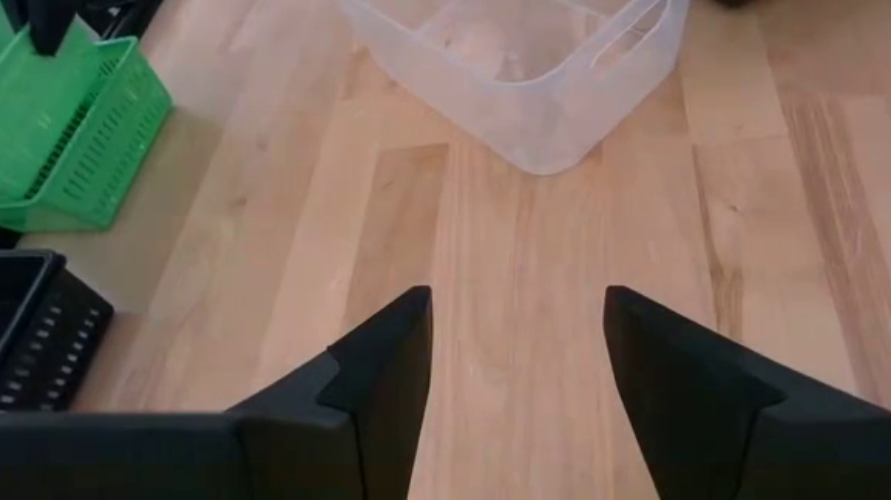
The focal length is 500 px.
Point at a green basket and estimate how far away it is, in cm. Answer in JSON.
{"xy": [84, 181], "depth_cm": 33.8}
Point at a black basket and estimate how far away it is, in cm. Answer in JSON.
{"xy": [42, 314], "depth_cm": 26.7}
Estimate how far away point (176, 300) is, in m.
0.311
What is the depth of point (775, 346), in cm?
20.7
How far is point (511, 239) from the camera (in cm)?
26.7
